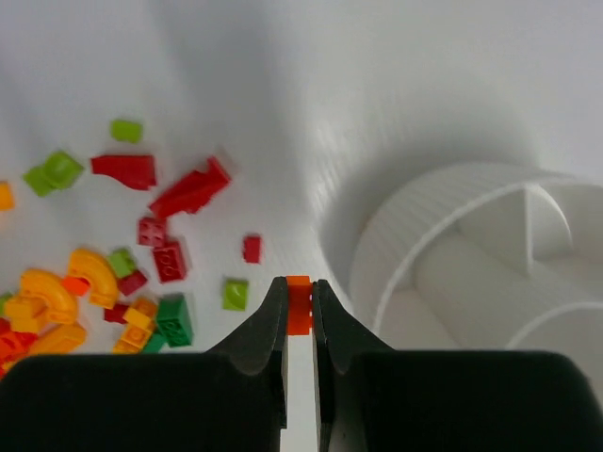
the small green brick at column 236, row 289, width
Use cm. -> around 1.6 cm
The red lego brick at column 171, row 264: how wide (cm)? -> around 1.7 cm
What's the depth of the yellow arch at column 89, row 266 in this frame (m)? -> around 0.236 m
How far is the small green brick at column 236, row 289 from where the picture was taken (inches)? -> around 9.7 in
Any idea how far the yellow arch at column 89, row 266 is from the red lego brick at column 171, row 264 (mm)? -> around 53 mm
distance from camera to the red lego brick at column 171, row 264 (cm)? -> around 23.8 cm
